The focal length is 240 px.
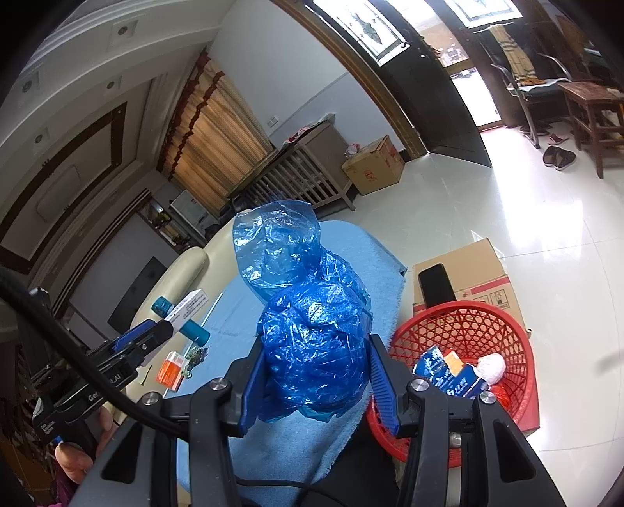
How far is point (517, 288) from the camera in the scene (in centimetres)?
69.4

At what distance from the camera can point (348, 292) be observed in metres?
0.116

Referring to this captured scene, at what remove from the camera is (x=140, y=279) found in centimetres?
354.5

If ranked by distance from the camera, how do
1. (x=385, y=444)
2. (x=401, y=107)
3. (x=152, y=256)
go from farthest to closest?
1. (x=152, y=256)
2. (x=401, y=107)
3. (x=385, y=444)

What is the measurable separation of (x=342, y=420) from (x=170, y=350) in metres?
0.882

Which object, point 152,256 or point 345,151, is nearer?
point 345,151

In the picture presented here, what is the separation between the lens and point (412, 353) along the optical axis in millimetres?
354

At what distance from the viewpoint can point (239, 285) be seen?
874mm

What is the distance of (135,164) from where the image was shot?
3206mm

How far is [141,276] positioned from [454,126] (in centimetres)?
493.2

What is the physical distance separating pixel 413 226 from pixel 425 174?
28.30 inches

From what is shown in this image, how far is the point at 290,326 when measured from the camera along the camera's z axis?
0.101 meters

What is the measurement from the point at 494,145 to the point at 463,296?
1838 millimetres

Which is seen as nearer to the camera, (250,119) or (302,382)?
(302,382)

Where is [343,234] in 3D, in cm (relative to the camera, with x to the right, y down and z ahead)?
(7.0, -10.0, 59.3)

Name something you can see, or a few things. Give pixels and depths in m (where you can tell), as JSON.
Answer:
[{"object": "cardboard box", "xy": [472, 273], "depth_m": 0.448}, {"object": "crumpled blue plastic bag", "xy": [307, 323], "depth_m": 0.101}, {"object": "red mesh basket", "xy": [460, 323]}, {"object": "white wad", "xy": [491, 367], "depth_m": 0.255}, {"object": "phone", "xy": [435, 286], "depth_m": 0.492}]

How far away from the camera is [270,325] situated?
0.103 meters

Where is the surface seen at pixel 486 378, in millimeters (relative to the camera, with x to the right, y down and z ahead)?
(243, 149, 254)
